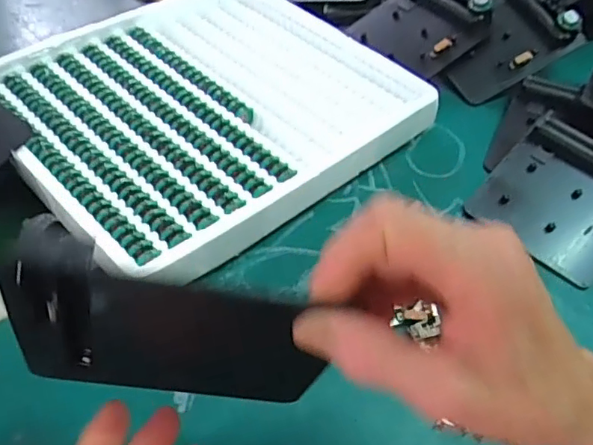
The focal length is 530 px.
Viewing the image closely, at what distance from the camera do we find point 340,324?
0.188 metres

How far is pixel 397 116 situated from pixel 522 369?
333mm

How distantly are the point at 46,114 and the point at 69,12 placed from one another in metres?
0.222

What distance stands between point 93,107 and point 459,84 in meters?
0.350

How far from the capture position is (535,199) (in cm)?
45.2

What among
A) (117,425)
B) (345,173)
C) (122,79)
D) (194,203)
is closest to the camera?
(117,425)

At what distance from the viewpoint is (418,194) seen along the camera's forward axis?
0.459m

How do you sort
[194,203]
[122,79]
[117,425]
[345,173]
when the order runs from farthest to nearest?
[122,79] → [345,173] → [194,203] → [117,425]

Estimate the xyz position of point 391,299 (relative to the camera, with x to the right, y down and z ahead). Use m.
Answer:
(0.035, 0.029, 0.197)

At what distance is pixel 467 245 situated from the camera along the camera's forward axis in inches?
6.67

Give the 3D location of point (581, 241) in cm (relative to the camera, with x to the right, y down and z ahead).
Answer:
(22.3, 1.7, 42.8)

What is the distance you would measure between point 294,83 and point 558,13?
0.277m

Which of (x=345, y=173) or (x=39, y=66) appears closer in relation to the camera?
(x=345, y=173)

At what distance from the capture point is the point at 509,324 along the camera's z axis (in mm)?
171

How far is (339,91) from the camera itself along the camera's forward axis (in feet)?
1.666

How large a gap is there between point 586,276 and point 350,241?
0.308m

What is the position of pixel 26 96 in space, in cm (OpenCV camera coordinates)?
(-22.8, -10.5, 45.0)

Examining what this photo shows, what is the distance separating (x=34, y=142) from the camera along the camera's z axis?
407mm

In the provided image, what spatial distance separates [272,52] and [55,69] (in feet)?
0.662

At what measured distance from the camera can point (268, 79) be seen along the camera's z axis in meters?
0.508

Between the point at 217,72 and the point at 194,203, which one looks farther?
the point at 217,72

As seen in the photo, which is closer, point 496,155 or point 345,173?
point 345,173

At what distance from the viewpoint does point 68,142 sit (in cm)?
41.5
